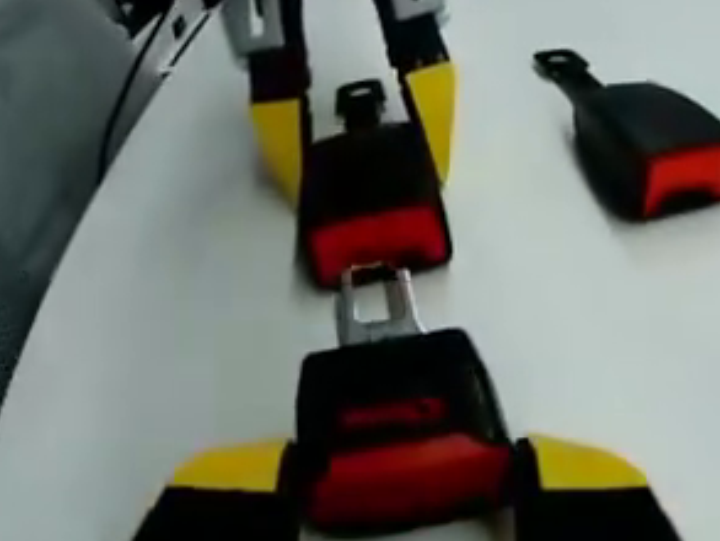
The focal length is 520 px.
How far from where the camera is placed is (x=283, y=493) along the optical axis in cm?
9.0

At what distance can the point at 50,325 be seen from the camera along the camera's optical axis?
0.671ft

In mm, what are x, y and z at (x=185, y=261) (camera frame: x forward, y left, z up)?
(217, 76, 3)

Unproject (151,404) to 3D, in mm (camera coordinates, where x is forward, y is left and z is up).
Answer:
(166, 72, -48)

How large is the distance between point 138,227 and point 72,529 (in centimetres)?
15.3

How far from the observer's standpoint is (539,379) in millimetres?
145

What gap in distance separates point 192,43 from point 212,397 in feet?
1.331

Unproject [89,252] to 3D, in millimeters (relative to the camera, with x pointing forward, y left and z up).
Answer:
(238, 137, 6)

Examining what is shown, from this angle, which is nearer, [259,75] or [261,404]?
[261,404]

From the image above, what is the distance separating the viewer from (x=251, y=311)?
0.619 feet

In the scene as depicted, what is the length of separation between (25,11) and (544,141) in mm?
358

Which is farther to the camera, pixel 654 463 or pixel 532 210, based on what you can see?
pixel 532 210

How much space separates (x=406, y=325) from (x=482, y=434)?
5.7 cm

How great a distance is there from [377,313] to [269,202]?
9.0cm

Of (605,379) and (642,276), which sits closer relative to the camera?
(605,379)

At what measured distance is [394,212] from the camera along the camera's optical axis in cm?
16.8

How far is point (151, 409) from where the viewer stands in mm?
165

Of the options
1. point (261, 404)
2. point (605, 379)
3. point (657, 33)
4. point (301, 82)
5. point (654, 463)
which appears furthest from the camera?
point (657, 33)

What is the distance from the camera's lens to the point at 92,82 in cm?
33.8

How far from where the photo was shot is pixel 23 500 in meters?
0.143

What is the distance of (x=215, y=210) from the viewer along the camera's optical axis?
0.239 m

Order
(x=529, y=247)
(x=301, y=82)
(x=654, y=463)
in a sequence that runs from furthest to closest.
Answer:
(x=301, y=82) → (x=529, y=247) → (x=654, y=463)

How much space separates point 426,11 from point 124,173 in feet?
0.661
